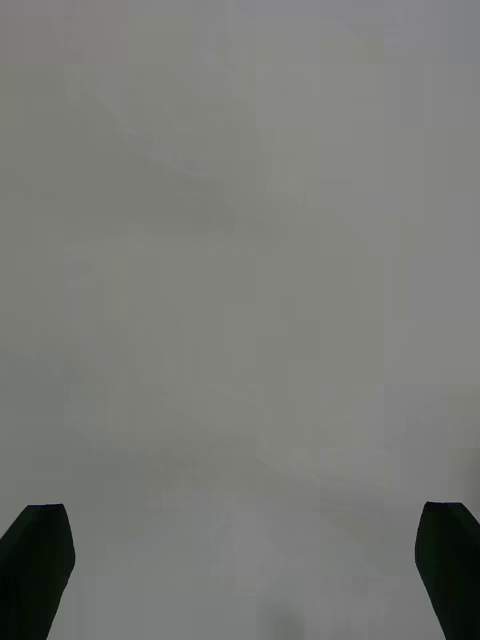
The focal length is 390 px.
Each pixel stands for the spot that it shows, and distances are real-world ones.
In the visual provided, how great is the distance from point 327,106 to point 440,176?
0.198 feet

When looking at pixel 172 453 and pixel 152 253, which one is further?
pixel 172 453

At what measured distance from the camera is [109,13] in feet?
0.58

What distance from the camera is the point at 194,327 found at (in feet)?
0.69

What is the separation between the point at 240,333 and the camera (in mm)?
208

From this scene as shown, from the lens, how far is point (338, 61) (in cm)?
17.1

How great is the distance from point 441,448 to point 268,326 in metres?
0.12

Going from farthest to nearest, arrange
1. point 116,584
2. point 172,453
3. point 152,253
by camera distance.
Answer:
point 116,584 → point 172,453 → point 152,253

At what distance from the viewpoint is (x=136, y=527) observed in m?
0.25

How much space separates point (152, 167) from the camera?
7.57 inches

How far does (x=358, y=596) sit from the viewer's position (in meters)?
0.24

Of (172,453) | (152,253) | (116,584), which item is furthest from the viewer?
(116,584)

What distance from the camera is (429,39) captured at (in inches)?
6.48

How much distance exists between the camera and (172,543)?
24.9 centimetres

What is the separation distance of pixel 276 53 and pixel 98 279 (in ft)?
0.45

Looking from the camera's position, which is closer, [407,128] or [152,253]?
[407,128]

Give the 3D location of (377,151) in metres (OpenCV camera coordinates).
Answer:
(0.065, -0.078, 0.178)

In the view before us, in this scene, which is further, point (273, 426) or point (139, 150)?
point (273, 426)

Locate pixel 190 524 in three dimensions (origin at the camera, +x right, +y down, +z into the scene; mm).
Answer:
(-28, 127, 243)

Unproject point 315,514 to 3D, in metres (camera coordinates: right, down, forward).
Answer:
(0.047, 0.114, 0.230)

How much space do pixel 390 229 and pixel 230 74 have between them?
0.10 meters

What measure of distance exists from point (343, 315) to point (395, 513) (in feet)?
0.40

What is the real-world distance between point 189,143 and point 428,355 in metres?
0.16
